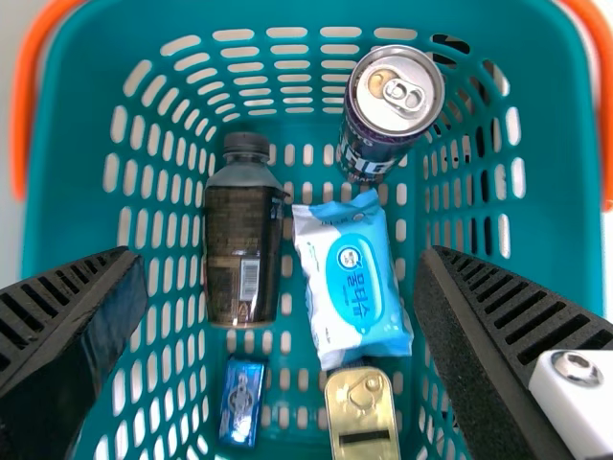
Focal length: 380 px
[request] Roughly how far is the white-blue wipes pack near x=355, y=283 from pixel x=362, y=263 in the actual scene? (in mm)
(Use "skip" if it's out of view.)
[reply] 17 millimetres
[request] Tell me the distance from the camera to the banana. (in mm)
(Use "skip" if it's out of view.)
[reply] skip
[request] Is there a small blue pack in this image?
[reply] Yes
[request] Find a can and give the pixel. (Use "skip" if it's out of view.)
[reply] x=388, y=116
